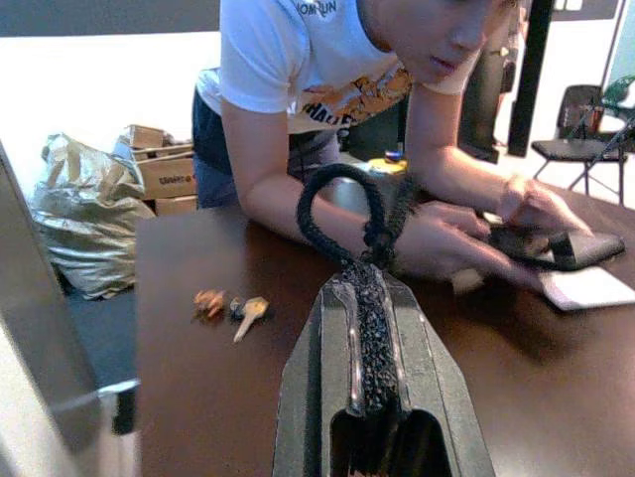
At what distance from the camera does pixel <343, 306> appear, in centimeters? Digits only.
9
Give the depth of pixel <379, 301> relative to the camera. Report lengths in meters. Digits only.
0.09
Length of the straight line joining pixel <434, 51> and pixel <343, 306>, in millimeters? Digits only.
408
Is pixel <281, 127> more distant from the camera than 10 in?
Yes.
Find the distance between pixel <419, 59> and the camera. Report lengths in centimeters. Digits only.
44
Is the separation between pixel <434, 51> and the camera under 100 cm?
Yes.
